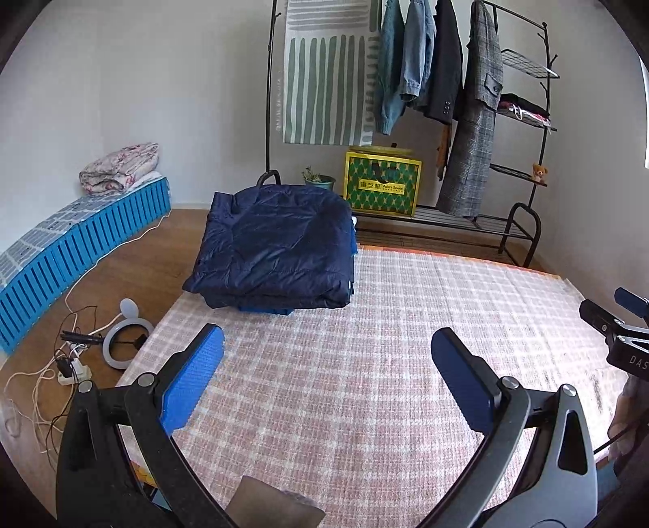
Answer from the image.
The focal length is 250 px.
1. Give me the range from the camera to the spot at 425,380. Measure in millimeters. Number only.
312
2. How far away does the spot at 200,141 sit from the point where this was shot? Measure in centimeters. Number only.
140.5
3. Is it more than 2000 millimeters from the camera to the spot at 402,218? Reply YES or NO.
NO
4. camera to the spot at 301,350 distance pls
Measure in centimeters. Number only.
37.2
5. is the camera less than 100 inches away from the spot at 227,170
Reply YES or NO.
YES
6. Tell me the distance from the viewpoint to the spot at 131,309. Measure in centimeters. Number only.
72.1
